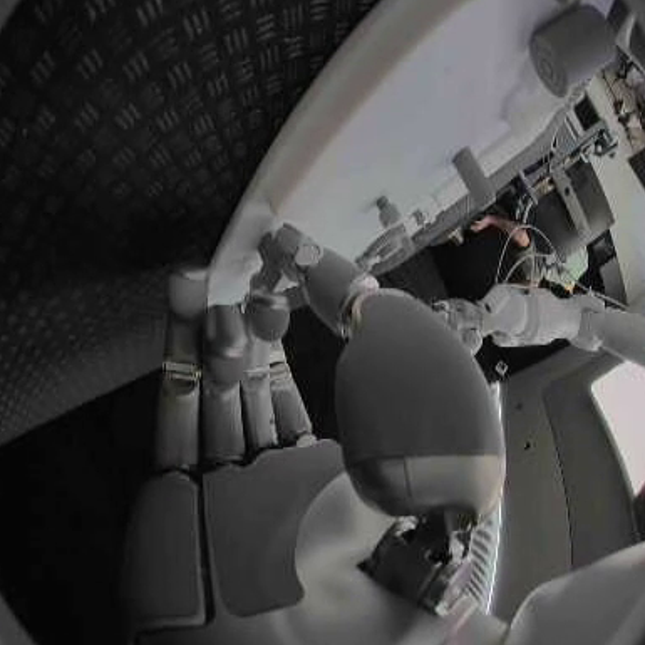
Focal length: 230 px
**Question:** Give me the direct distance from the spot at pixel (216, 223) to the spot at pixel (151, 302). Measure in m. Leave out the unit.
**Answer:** 0.065

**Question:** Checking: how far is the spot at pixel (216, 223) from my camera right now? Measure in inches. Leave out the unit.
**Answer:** 3.9

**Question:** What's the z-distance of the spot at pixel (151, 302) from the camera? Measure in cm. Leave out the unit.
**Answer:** 11.7

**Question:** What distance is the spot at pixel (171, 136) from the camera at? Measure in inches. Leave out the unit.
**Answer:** 2.1

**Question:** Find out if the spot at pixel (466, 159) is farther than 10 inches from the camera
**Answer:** no

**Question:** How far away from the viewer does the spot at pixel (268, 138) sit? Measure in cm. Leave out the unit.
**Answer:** 7.6

